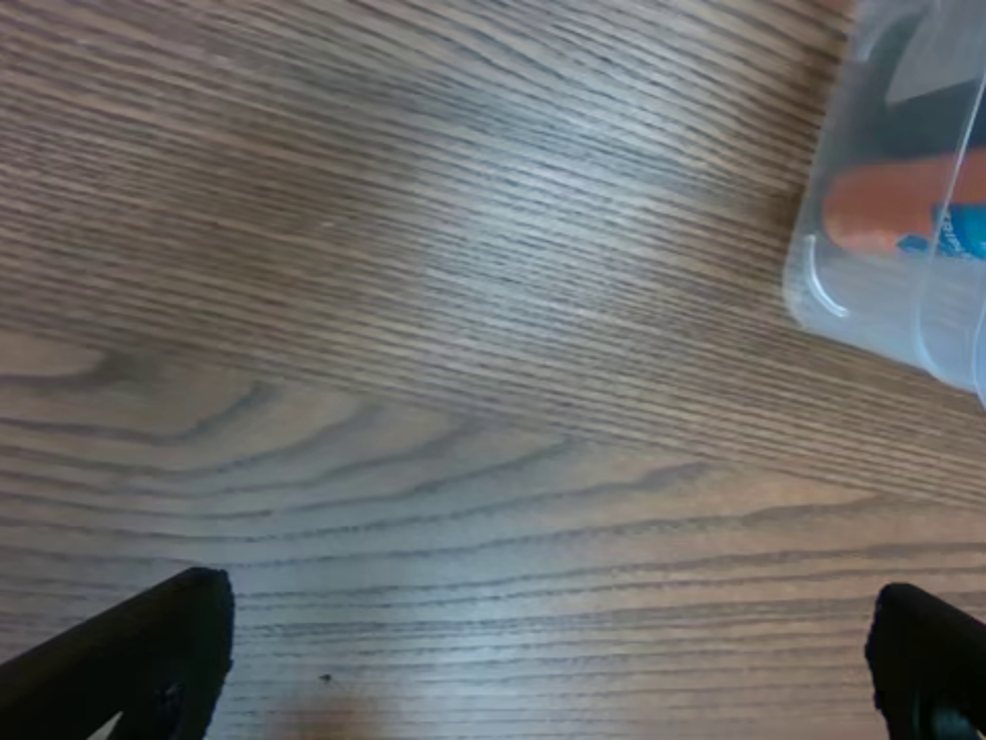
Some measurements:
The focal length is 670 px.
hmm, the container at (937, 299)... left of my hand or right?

Right

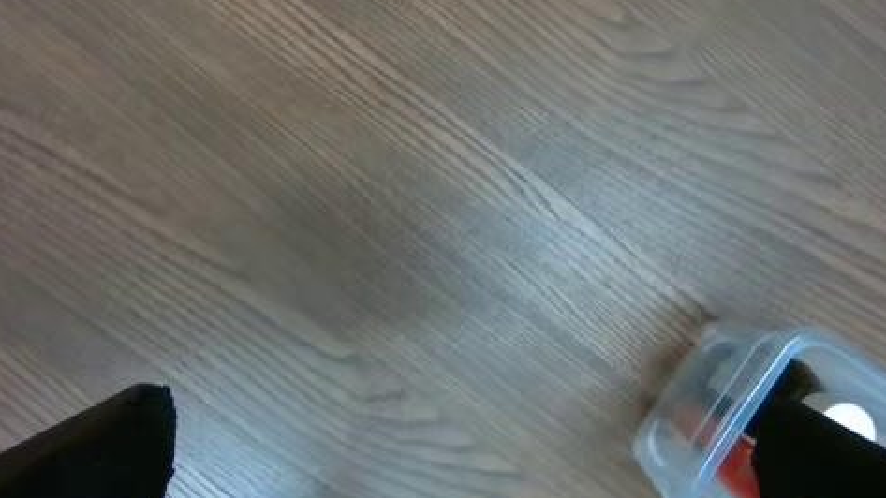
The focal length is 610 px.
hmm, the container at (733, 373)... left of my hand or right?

Right

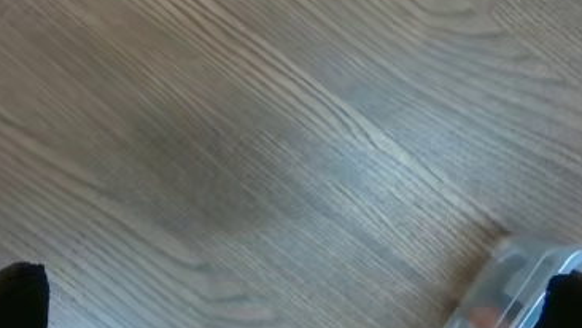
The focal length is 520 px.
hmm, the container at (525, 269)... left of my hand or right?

Right

